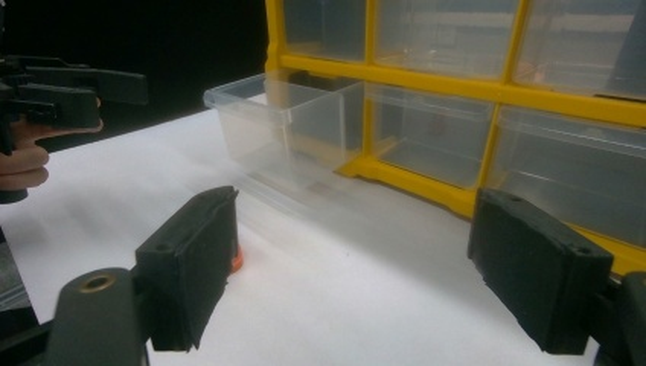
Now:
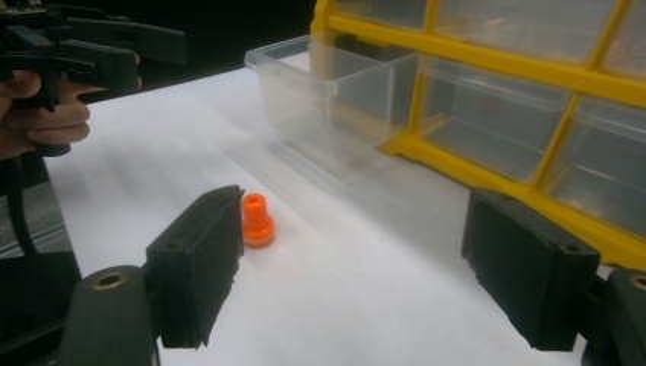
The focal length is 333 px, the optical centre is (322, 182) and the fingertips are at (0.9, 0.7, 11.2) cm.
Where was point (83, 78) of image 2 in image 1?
[42, 119]
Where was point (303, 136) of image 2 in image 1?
[266, 167]
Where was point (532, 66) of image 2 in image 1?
[459, 85]
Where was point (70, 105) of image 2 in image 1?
[28, 150]
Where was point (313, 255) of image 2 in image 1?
[281, 275]
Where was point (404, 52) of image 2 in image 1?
[351, 82]
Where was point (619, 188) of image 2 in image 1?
[555, 187]
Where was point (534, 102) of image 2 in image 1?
[465, 115]
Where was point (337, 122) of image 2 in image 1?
[296, 151]
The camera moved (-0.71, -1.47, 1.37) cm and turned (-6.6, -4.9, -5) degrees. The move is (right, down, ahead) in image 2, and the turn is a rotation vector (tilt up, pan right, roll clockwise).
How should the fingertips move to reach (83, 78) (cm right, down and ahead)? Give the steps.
Same point in image 1: (42, 119)
Lens distortion: small
Without the rotation = (42, 119) rotated by (6.6, 4.9, 5) degrees = (87, 61)
Shift in y = 61 - 78 = -17 px
Pixels from centre = 61 - 182 = -121 px
Depth = (focal length * move down - pixels from centre * move ahead) / shift = (333 * (-1.47) - (-121) * 1.37) / (-17) = (-489.51 - (-165.77)) / (-17) = -323.74 / (-17) = 19.0 cm
Right of the camera: about -13.8 cm
Down from the camera: about -6.1 cm
From the fingertips = (right, down, depth) - fingertips = (-13.8, -6.1, 19.0) - (0.9, 0.7, 11.2) = (-14.7, -6.8, 7.8) cm
Between the fingers? no
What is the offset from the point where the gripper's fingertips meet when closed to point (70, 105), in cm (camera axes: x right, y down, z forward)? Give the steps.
Same point in image 1: (28, 150)
Lens distortion: small
Without the rotation = (28, 150) rotated by (6.6, 4.9, 5) degrees = (75, 91)
Shift in y = 91 - 105 = -14 px
Pixels from centre = 91 - 182 = -91 px
Depth = (focal length * move down - pixels from centre * move ahead) / shift = (333 * (-1.47) - (-91) * 1.37) / (-14) = (-489.51 - (-124.67)) / (-14) = -364.84 / (-14) = 26.1 cm
Right of the camera: about -20.0 cm
Down from the camera: about -6.1 cm
From the fingertips = (right, down, depth) - fingertips = (-20.0, -6.1, 26.1) - (0.9, 0.7, 11.2) = (-20.9, -6.8, 14.9) cm
Between the fingers? no
